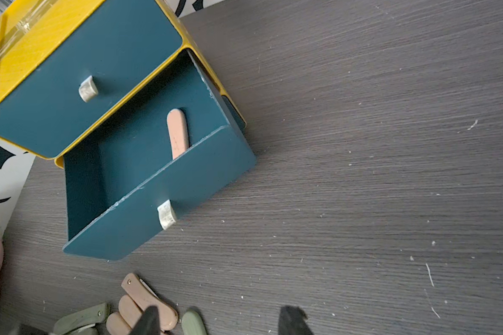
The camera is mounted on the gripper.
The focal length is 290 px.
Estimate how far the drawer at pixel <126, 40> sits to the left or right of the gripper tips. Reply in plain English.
Laterally, the drawer at pixel <126, 40> lies away from the gripper tips by 88 millimeters to the left.

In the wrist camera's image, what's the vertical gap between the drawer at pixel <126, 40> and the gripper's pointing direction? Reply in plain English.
Measured in the wrist cam image, the drawer at pixel <126, 40>'s vertical distance from the end effector's aim line is 62 millimeters up.

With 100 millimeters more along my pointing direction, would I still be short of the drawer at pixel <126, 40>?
Yes.

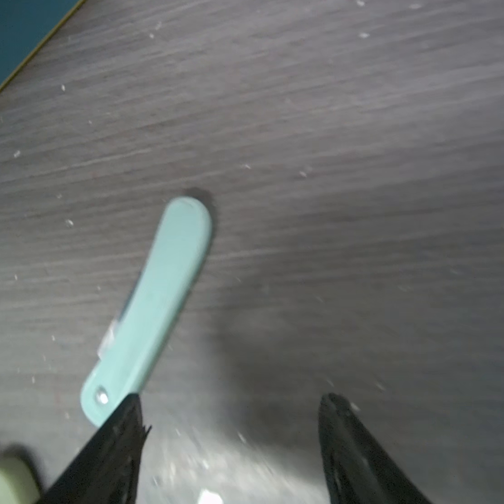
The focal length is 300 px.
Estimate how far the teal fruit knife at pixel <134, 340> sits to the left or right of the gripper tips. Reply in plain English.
Laterally, the teal fruit knife lies away from the gripper tips by 45 millimeters to the left.

